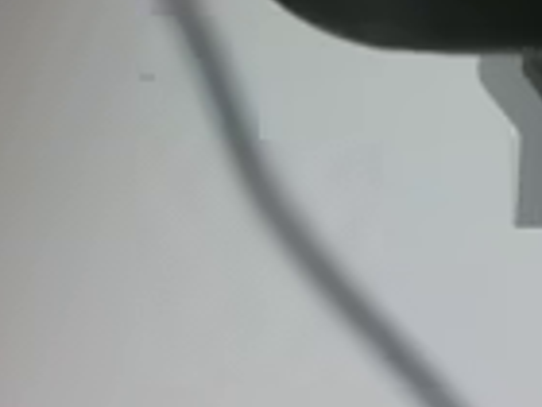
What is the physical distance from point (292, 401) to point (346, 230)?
0.043 metres

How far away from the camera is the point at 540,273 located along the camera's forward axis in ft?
0.827

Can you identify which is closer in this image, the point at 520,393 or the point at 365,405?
the point at 520,393

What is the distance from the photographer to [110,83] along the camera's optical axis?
0.359m

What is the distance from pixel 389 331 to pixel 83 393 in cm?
8.6

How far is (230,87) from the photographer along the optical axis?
1.089 feet

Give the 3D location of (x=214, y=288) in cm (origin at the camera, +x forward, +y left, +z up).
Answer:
(30.2, 1.4, -2.1)

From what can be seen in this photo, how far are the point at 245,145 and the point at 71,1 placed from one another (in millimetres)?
102

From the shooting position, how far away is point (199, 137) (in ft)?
1.080

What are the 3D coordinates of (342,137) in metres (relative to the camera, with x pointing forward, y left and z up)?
(0.301, -0.018, 0.017)

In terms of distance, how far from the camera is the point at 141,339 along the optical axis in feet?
1.010

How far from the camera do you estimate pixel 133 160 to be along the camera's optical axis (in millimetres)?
339

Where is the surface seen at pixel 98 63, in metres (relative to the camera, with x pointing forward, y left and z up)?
(0.367, 0.051, 0.042)

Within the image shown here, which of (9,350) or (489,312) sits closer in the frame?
(489,312)

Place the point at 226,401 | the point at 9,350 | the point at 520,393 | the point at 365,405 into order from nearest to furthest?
the point at 520,393
the point at 365,405
the point at 226,401
the point at 9,350

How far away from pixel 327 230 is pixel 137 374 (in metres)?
0.059

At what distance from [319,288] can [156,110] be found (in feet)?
0.285

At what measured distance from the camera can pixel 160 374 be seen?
0.300 metres

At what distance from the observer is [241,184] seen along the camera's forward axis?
31.3 cm

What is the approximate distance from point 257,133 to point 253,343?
0.196 feet

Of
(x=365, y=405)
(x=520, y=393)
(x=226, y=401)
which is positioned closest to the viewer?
(x=520, y=393)

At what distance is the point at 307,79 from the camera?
317 millimetres

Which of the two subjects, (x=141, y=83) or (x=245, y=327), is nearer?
(x=245, y=327)
